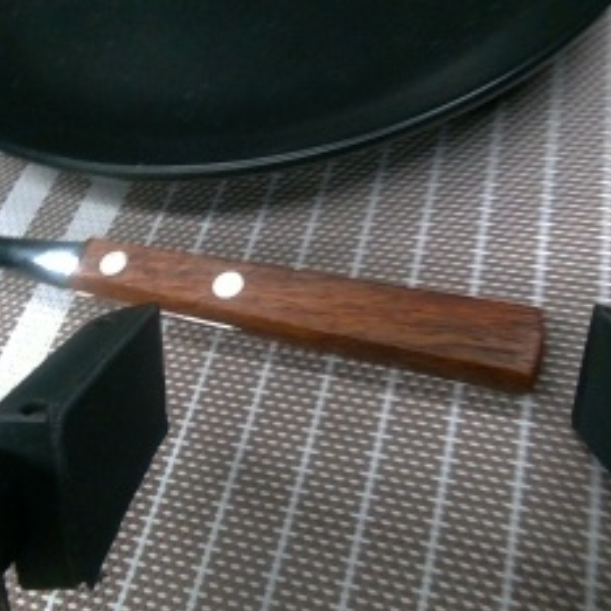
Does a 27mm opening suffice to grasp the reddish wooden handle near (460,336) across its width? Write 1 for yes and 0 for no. 1
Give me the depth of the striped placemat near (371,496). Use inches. 4.0in.
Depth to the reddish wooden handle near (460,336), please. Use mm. 103mm.
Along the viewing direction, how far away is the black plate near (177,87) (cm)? 14.8cm.
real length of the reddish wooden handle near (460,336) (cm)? 9.8cm.
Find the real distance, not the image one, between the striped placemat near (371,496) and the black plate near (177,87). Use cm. 11.3cm.
